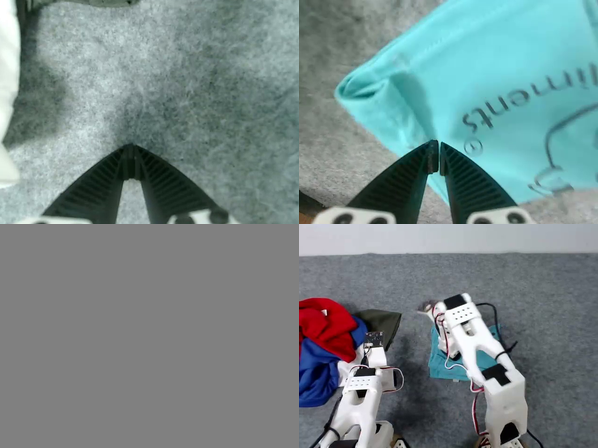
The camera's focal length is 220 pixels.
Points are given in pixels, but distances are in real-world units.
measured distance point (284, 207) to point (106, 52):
13.2 cm.
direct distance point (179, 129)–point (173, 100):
1.6 cm.
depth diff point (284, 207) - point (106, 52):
2.2 cm.
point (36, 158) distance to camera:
11.6 cm.
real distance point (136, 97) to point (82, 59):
3.2 cm.
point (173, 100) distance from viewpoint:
11.3 cm.
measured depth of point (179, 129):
11.6 cm.
